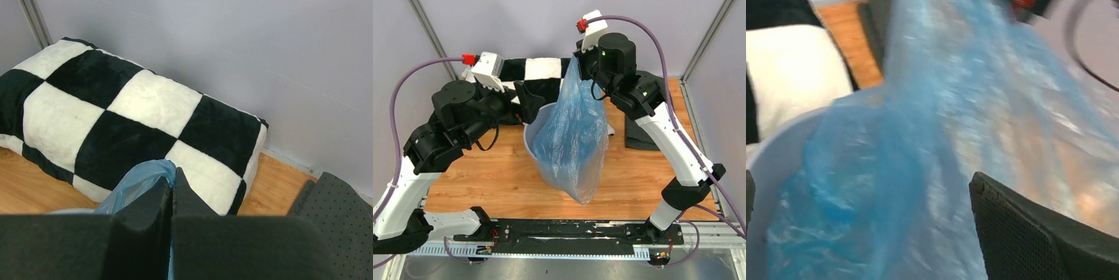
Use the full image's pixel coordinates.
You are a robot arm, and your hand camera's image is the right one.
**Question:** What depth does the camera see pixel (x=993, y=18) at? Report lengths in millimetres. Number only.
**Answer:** 232

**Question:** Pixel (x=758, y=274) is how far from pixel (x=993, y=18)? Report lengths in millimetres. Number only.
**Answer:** 276

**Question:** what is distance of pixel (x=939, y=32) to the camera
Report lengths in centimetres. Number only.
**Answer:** 23.8

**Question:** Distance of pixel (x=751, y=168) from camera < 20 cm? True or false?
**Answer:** False.

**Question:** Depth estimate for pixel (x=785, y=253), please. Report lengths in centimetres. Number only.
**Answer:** 34.0

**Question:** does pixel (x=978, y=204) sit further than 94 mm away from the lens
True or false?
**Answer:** True.

